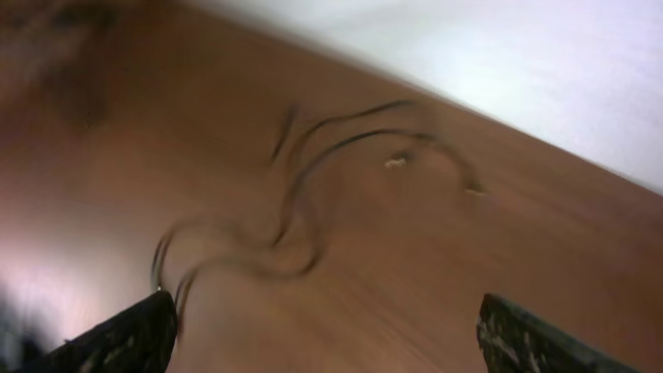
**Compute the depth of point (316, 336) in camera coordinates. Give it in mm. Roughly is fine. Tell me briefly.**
The z-distance from the camera to point (316, 336) is 475 millimetres.

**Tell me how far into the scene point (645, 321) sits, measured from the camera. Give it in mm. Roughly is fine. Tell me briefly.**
The photo places point (645, 321) at a depth of 439 millimetres.

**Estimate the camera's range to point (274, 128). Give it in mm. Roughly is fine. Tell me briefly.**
In camera coordinates, point (274, 128) has a depth of 651 millimetres.

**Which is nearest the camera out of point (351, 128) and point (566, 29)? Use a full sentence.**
Of the two, point (351, 128) and point (566, 29), the one nearest the camera is point (566, 29).

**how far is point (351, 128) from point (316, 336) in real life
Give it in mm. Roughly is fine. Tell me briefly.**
Point (316, 336) and point (351, 128) sit about 360 millimetres from each other.

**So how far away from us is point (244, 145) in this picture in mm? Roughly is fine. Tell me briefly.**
The camera sees point (244, 145) at a depth of 641 millimetres.

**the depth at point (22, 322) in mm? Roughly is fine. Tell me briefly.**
Point (22, 322) is at a depth of 533 millimetres.

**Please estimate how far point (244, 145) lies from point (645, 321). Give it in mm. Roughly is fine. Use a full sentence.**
The direct distance between point (244, 145) and point (645, 321) works out to 662 millimetres.

